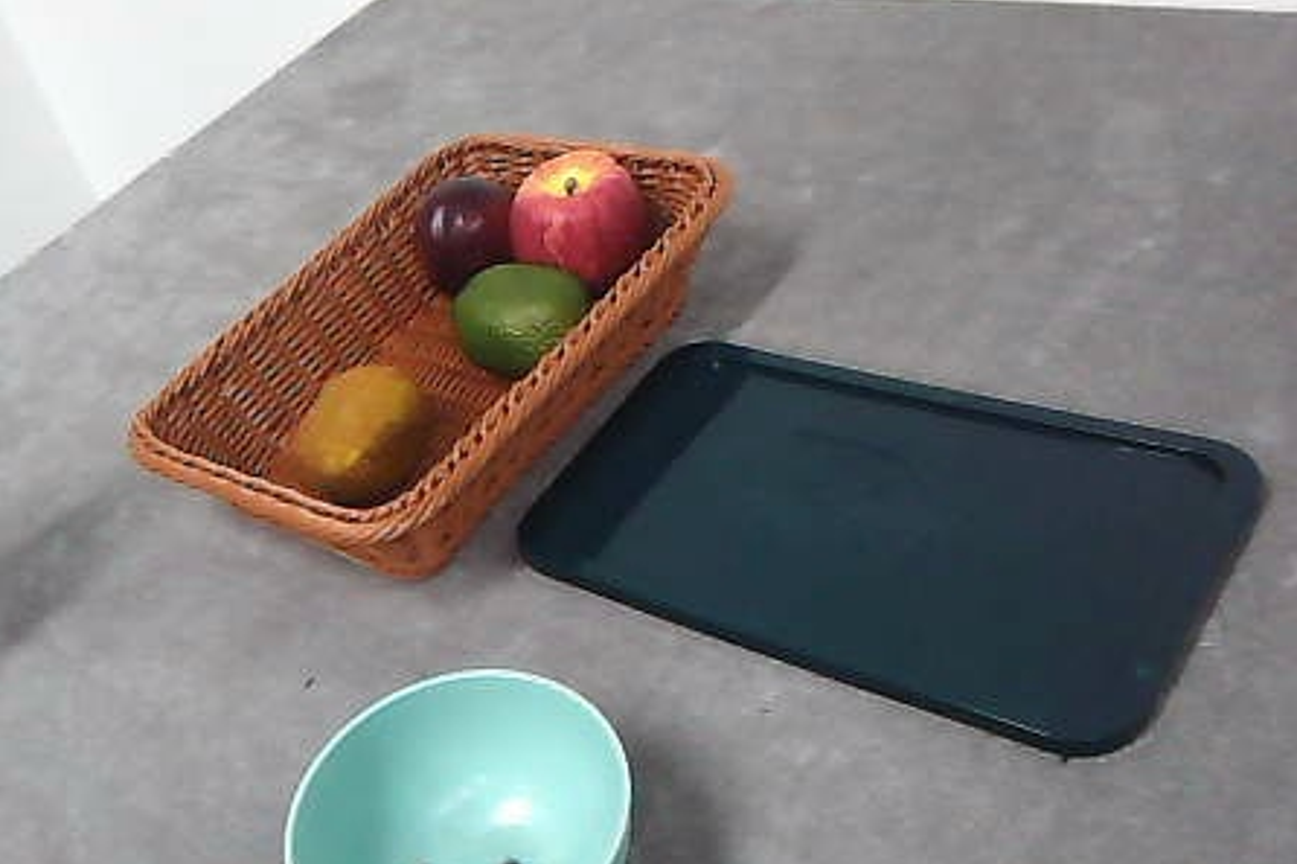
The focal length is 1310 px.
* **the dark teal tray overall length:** 26.9 centimetres.
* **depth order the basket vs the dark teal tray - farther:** The basket.
